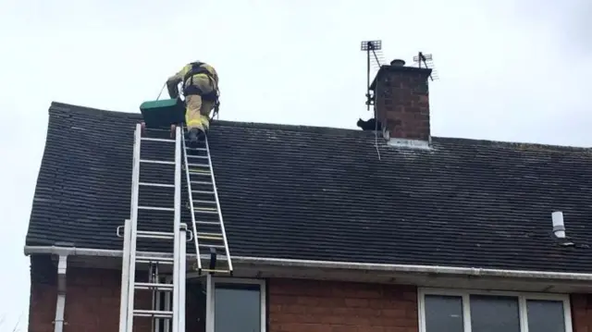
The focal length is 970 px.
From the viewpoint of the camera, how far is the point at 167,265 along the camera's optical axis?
9.25 m

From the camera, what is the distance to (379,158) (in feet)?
42.9

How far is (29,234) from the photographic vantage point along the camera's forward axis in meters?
9.39

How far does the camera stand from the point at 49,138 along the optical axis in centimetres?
1188

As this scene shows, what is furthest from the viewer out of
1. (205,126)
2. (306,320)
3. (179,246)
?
(205,126)

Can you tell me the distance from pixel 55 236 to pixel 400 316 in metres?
3.61

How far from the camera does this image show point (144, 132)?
1241cm

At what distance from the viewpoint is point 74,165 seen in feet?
37.2

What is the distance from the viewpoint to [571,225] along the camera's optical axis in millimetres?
11688

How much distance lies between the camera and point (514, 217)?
11.7 m

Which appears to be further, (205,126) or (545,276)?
(205,126)

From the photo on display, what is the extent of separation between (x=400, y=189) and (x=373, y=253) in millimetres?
2053

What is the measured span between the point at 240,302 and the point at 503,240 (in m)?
3.19

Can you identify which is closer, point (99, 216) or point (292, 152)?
point (99, 216)

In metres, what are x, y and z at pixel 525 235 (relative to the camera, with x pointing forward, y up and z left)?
(11.25, -0.80, -2.67)

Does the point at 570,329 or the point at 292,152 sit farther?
the point at 292,152

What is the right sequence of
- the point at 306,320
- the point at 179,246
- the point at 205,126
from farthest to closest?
the point at 205,126 → the point at 306,320 → the point at 179,246

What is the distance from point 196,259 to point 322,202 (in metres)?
2.72

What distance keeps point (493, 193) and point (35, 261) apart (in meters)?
5.87

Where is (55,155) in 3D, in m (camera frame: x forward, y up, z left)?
(11.43, 0.12, 2.83)

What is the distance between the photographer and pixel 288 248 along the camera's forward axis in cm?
1005

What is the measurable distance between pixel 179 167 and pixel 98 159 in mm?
2387

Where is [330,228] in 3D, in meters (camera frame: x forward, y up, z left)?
(10.72, -0.69, -0.38)
